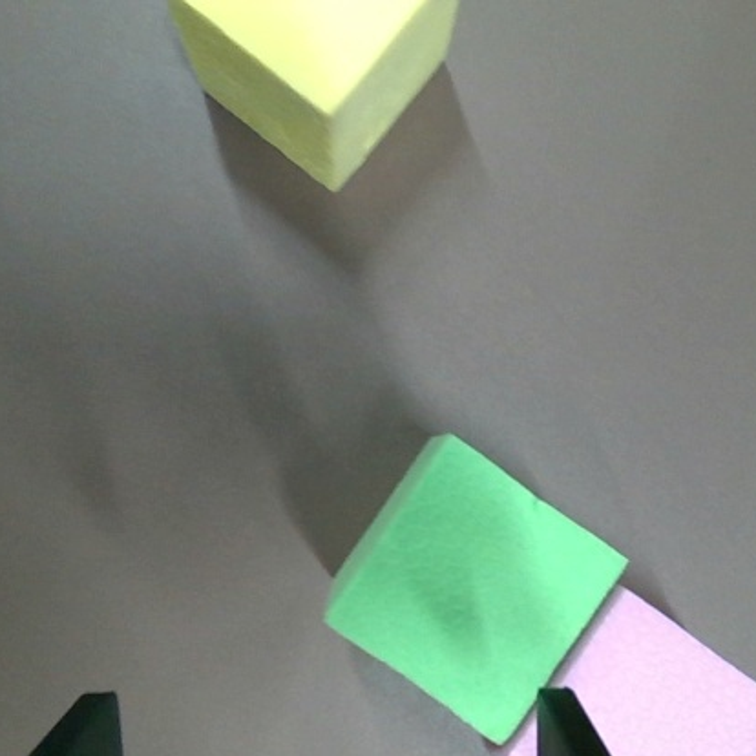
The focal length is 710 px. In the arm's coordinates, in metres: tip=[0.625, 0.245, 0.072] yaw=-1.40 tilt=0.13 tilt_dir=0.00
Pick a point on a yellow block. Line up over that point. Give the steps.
Yellow block: pixel (322, 73)
Spot straight below the gripper: (338, 617)
Error right in the picture ≈ -0.001 m
Error up in the picture ≈ 0.158 m
Picture right, in the arm's axes = (cos(yaw), sin(yaw)) = (cos(-1.40), sin(-1.40)) = (0.170, -0.985)
Picture up, in the arm's axes = (-sin(yaw), cos(yaw)) = (0.985, 0.170)
Move = error right × picture right + error up × picture up = -0.001 × (0.170, -0.985) + 0.158 × (0.985, 0.170) = (0.155, 0.028) m
New position = tip + move = (0.625, 0.245) + (0.155, 0.028) = (0.780, 0.273) m
Length of the move = √(0.155² + 0.028²) = 0.158 m
Lined up already (within 0.02 m)? 0.158 ≥ 0.02, so no
